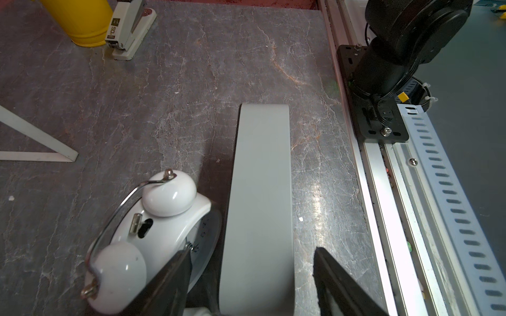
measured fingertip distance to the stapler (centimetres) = 43
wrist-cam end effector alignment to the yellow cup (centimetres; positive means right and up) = [-29, 15]
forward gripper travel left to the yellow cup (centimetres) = 31
